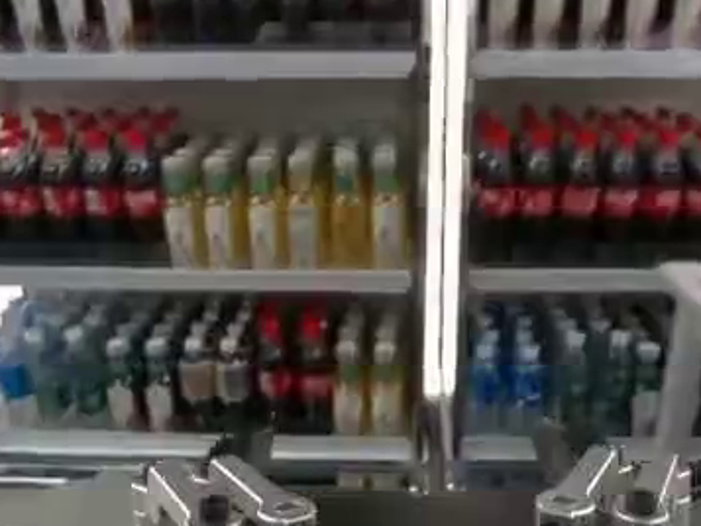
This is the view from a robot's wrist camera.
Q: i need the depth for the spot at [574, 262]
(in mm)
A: Roughly 1108 millimetres from the viewpoint.
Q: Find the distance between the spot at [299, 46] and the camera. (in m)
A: Maybe 1.090 metres.
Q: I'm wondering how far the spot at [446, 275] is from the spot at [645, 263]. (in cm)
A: Approximately 36.8 centimetres.
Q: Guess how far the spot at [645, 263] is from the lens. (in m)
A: Close to 1.095 metres.
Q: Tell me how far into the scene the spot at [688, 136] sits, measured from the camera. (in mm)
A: The depth is 1091 millimetres.
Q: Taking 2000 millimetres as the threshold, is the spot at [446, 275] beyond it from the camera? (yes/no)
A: No
